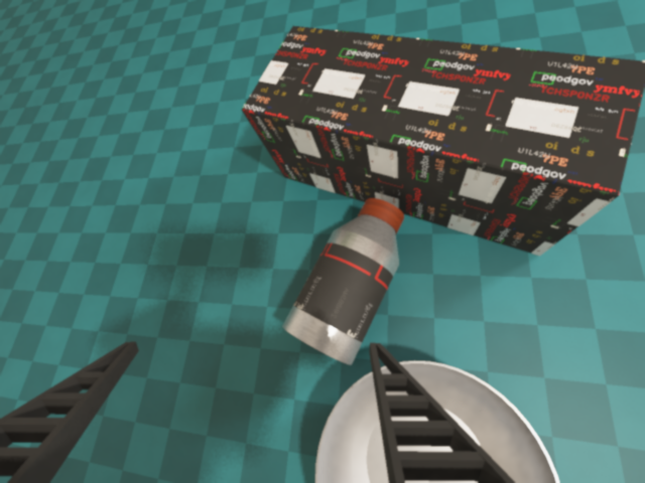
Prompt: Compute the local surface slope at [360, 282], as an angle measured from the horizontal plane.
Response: 29°

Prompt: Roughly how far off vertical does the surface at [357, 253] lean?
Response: 83°

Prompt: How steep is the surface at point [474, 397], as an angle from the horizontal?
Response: 46°

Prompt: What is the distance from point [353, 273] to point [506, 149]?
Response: 10.2 cm

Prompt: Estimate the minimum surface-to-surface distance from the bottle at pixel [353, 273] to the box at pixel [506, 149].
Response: 1.1 cm

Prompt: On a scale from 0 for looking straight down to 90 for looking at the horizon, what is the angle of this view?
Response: 25°

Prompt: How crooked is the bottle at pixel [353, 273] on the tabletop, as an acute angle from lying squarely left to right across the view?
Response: 61°

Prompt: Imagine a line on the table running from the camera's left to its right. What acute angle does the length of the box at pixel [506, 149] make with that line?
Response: 26°

